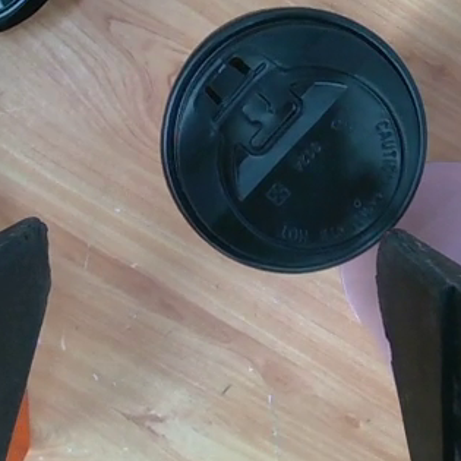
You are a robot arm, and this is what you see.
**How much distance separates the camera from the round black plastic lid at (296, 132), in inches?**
It's 7.9 in away.

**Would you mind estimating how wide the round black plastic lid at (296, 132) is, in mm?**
Approximately 85 mm.

